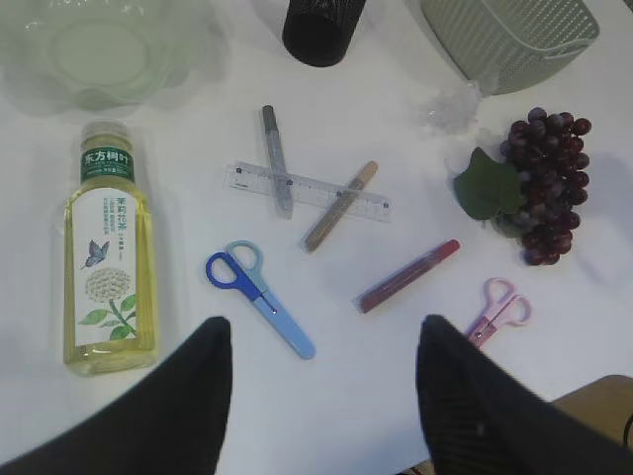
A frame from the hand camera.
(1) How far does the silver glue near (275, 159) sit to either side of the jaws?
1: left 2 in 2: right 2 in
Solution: 1
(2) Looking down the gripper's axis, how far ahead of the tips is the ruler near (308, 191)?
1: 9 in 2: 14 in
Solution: 2
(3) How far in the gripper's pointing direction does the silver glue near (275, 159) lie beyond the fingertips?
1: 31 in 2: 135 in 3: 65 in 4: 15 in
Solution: 4
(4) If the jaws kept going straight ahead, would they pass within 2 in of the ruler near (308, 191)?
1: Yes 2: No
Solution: 2
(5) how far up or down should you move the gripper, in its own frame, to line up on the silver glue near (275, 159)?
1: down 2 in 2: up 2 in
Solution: 1
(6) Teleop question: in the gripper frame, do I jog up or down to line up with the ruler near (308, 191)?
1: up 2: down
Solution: 2
